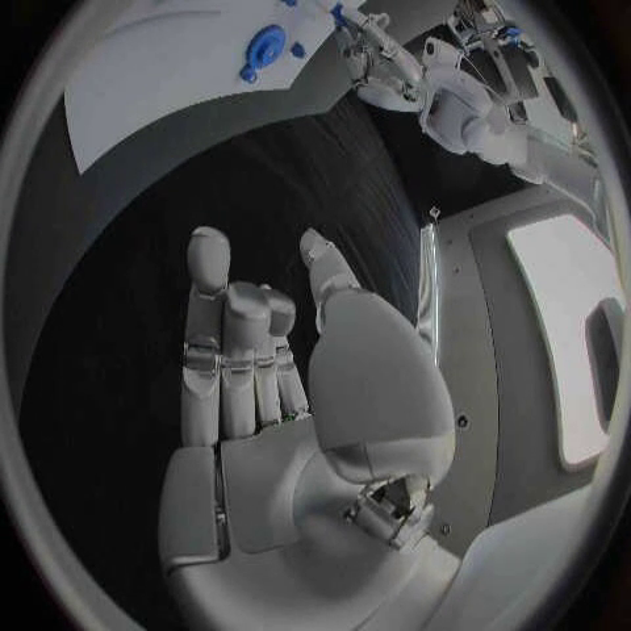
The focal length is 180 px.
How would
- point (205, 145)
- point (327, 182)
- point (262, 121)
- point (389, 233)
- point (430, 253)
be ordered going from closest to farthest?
point (205, 145) < point (262, 121) < point (327, 182) < point (389, 233) < point (430, 253)

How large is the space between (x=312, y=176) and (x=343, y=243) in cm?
37.1

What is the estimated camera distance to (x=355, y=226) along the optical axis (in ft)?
3.753

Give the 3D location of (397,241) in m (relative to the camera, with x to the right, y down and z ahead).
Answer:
(0.910, -0.614, 1.659)

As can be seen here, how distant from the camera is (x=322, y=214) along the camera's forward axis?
36.65 inches

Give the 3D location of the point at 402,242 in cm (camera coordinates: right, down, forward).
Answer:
(104.0, -65.0, 177.2)

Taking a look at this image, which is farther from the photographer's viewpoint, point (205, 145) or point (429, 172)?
point (429, 172)

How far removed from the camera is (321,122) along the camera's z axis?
3.357 ft

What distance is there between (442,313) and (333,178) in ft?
5.066

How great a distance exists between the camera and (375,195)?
1.440 metres

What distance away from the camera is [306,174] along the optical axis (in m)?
0.875

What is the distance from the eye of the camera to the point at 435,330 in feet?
5.087

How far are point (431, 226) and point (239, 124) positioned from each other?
313.8 cm

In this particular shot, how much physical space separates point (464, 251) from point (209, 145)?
2585 millimetres

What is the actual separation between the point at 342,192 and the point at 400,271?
3.001ft

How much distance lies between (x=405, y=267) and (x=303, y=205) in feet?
4.565

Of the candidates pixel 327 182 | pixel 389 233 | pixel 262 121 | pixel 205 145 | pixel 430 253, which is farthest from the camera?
pixel 430 253

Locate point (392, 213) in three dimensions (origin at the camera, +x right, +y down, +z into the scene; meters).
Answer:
(0.879, -0.869, 1.666)

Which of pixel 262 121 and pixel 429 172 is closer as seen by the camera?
pixel 262 121

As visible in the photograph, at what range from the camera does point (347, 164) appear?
118.6cm

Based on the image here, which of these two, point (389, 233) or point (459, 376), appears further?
point (389, 233)

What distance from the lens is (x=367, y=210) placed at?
4.230 feet

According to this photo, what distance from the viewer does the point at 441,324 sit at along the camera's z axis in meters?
1.536
